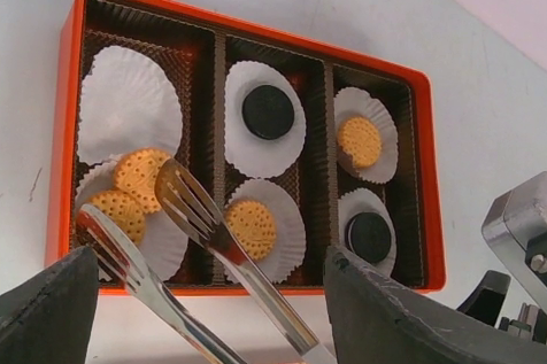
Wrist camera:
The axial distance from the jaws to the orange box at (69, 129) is 157 millimeters.
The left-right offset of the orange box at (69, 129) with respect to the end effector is 92 millimeters to the left.
